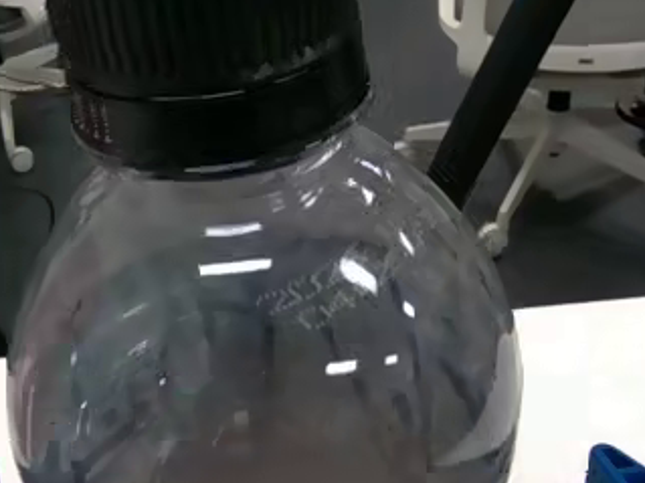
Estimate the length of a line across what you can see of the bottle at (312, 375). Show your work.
Real size ≈ 6.2 cm
Endpoints: (9, 359), (520, 387)
Size in the image = √((520 - 9)² + (387 - 359)²) = 512 px
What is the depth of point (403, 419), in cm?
8.3
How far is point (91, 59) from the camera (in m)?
0.07
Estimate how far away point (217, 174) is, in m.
0.07
